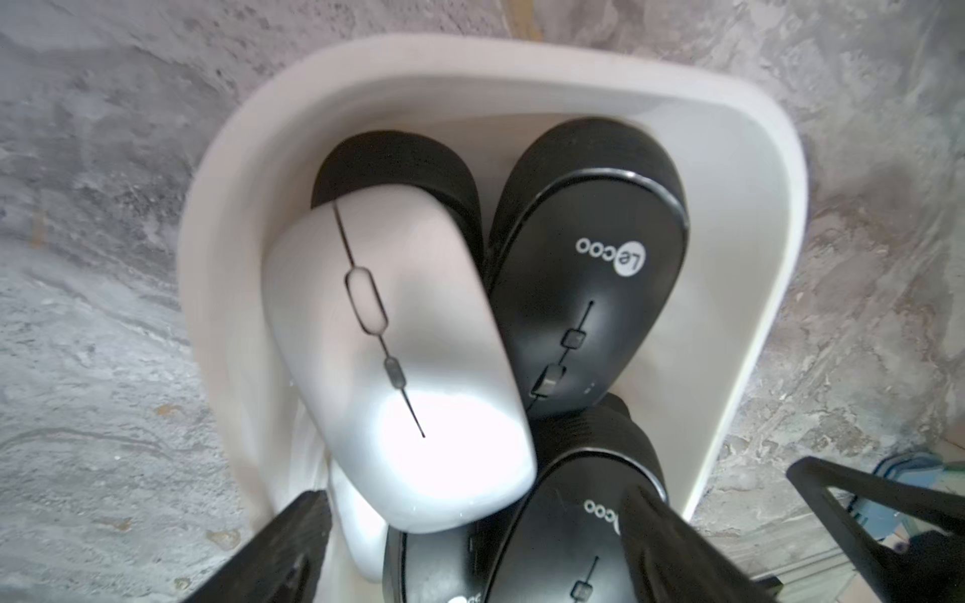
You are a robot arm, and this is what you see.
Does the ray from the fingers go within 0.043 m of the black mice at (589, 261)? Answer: nope
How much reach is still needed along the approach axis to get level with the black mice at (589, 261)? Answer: 0.026 m
